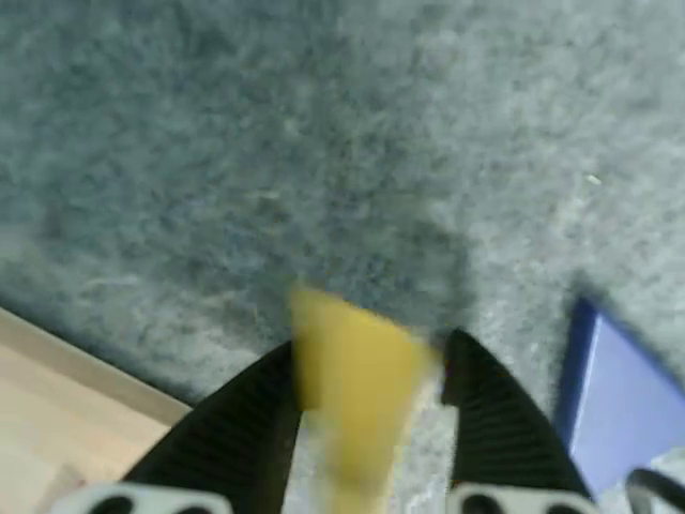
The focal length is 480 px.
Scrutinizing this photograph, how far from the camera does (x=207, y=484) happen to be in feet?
0.260

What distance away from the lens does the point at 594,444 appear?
0.391ft

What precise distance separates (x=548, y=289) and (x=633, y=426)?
4.1 cm

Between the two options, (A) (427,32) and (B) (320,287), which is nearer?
(A) (427,32)

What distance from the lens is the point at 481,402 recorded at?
0.096 metres

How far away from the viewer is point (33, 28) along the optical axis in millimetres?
85

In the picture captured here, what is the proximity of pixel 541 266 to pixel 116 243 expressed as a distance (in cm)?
9.2

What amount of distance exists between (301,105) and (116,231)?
0.160 feet

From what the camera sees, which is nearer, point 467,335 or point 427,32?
point 427,32

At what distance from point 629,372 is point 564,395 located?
1.8cm

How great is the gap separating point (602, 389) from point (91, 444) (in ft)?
0.435

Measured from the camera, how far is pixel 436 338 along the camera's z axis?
0.370 feet

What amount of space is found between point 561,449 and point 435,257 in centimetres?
4.3

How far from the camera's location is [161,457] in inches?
3.20

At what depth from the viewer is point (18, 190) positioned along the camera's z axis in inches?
3.93

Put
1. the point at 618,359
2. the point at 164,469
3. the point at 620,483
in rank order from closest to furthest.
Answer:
the point at 164,469 < the point at 618,359 < the point at 620,483

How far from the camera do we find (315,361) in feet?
0.362

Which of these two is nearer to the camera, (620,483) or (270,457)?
(270,457)

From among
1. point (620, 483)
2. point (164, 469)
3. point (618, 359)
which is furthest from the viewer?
point (620, 483)

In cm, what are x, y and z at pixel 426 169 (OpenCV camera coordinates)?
(1.4, -1.7, 9.5)

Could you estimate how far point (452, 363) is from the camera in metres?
0.108

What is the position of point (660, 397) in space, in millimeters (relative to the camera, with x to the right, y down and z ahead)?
(70, 32, 111)

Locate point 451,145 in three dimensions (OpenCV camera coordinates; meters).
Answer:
(0.019, -0.022, 0.093)
